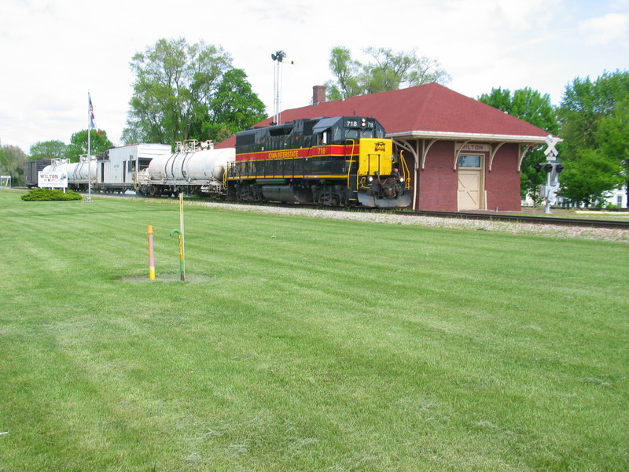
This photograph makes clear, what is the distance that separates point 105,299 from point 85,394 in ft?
12.1

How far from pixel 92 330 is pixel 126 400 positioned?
231 cm

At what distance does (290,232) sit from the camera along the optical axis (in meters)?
17.0

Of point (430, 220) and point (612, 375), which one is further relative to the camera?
point (430, 220)

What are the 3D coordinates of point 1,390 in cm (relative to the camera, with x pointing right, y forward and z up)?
(-258, 472, -127)

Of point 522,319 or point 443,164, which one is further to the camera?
point 443,164

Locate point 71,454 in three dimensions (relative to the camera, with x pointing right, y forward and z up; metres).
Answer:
(-1.58, 3.71, -1.41)

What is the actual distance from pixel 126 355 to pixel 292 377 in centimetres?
175

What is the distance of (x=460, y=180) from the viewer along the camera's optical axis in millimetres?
31297

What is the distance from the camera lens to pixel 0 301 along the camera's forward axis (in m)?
7.98

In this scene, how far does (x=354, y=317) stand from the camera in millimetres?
7023

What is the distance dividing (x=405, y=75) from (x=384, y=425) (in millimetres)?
73115

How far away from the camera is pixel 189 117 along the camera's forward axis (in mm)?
76062

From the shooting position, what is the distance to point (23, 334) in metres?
6.36

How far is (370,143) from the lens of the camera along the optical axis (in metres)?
25.2

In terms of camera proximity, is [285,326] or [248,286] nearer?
[285,326]

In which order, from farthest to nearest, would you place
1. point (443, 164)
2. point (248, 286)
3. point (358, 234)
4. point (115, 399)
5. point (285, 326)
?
point (443, 164), point (358, 234), point (248, 286), point (285, 326), point (115, 399)

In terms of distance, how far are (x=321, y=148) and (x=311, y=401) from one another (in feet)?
73.3

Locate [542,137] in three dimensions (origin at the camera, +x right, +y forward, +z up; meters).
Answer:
(12.19, 30.70, 5.28)

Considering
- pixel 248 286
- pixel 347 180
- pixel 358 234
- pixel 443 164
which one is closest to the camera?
pixel 248 286

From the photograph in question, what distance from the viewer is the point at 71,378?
5.00 meters

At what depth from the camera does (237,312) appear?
7.28 metres

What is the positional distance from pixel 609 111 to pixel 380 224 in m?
57.2
